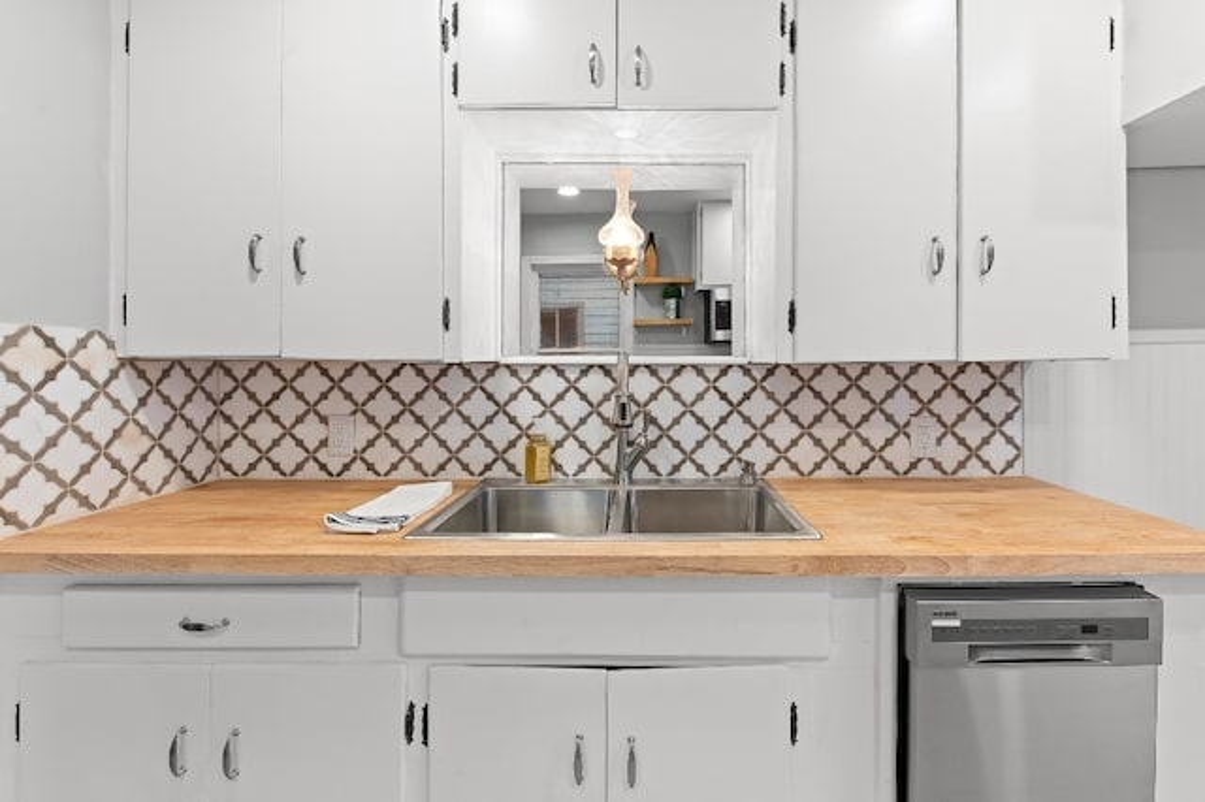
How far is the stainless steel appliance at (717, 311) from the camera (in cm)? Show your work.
Edge pixels: (715, 286), (717, 343)
Physical size ≈ 15.2 cm
Apparent size = sqrt((717 - 715)^2 + (343 - 286)^2) = 57 px
Focal length ≈ 760 px
Depth = focal length * physical size / apparent size = 760 * 15.2 / 57 = 202.7 cm
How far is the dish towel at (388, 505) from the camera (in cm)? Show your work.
Edge pixels: (330, 531), (452, 483)
Physical size ≈ 26.5 cm
Apparent size = sqrt((452 - 330)^2 + (531 - 483)^2) = 131 px
Depth = focal length * physical size / apparent size = 760 * 26.5 / 131 = 153.7 cm
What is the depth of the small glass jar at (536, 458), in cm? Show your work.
Edge pixels: (537, 433), (537, 483)
Physical size ≈ 13.4 cm
Apparent size = 483 - 433 = 50 px
Depth = focal length * physical size / apparent size = 760 * 13.4 / 50 = 203.7 cm
